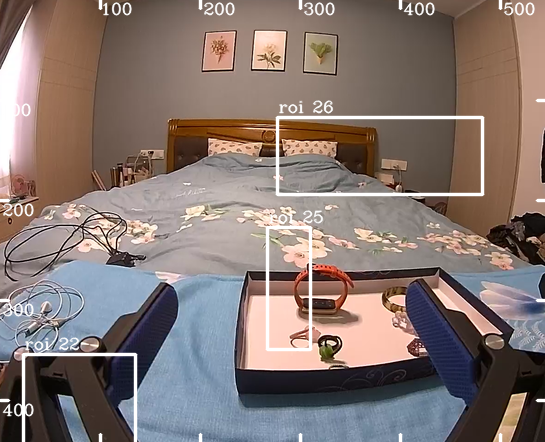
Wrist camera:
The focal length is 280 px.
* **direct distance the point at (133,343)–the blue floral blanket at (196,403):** 0.166 meters
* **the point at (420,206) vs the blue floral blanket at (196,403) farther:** the point at (420,206)
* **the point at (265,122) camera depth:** 2.296 meters
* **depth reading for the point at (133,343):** 0.075 meters
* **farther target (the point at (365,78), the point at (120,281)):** the point at (365,78)
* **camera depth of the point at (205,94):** 2.279 meters
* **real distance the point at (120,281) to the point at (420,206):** 1.329 meters
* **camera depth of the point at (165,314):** 0.101 meters
